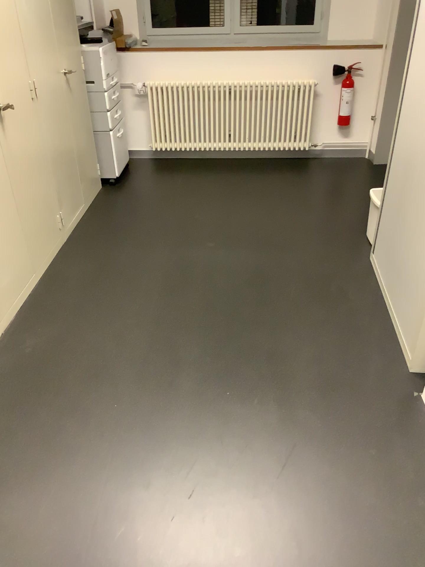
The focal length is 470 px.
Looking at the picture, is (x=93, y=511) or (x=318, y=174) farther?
(x=318, y=174)

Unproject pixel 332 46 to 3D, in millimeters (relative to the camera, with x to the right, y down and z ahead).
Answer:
(1071, -2052, 4184)

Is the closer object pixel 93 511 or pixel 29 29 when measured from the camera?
pixel 93 511

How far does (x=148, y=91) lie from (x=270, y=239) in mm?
2014

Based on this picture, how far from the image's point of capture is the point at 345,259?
285 cm

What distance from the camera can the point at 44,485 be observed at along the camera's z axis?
5.24 feet

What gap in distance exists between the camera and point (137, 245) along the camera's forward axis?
306 cm

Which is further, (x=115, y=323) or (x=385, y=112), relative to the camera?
(x=385, y=112)

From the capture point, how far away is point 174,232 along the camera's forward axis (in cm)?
321

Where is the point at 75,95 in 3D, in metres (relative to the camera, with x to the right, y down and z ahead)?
(-0.97, -1.29, 3.33)

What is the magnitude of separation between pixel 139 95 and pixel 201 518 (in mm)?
3756

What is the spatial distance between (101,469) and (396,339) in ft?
4.67

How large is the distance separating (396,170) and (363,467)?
1491 mm

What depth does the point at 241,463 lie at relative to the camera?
1.66 m

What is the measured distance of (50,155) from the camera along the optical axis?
283cm

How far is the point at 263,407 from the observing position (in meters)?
1.88

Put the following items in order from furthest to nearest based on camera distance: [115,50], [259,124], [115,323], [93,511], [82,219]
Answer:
[259,124]
[115,50]
[82,219]
[115,323]
[93,511]

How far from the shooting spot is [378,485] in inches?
62.1

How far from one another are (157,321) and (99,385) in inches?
19.3

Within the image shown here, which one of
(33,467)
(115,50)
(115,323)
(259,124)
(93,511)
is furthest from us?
(259,124)

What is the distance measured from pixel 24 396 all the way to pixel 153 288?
0.92 meters

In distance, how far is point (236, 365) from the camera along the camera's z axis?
2090 mm

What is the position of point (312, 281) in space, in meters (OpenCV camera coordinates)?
(0.57, 0.02, 2.66)
